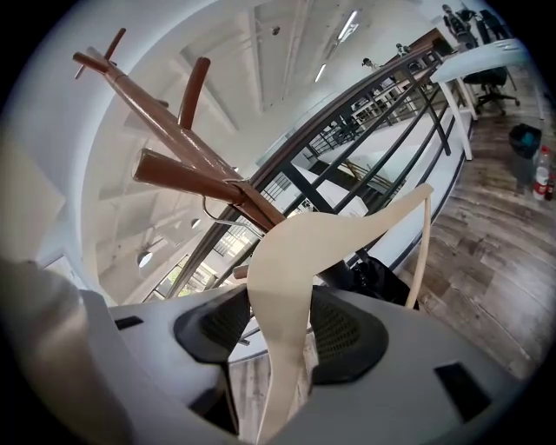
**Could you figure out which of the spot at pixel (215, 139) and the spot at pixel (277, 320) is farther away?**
The spot at pixel (215, 139)

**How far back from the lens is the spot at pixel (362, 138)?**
0.52 m

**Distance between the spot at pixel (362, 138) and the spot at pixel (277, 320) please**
0.77 m

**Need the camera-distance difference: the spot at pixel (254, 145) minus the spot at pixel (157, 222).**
1.37 m

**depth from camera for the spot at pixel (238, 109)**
3.87 m

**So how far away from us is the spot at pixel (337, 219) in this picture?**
0.10 m

